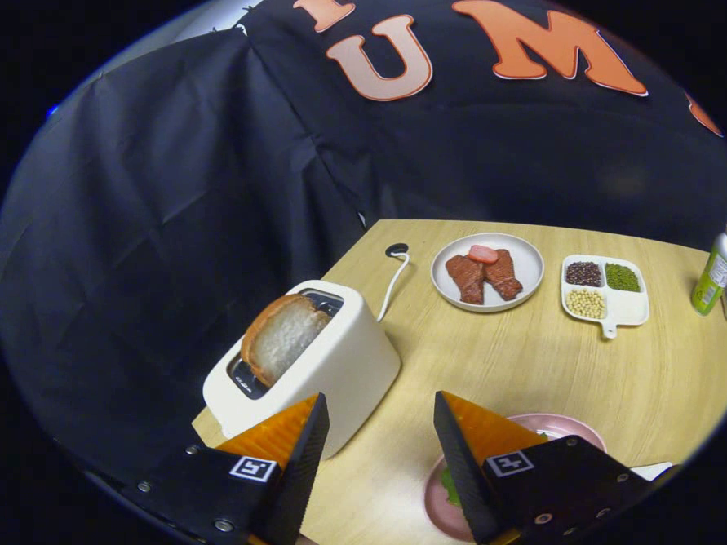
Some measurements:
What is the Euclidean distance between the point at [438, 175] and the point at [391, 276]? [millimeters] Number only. 412
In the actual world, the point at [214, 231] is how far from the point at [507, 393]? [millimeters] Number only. 866
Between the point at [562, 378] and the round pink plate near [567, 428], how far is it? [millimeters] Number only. 88
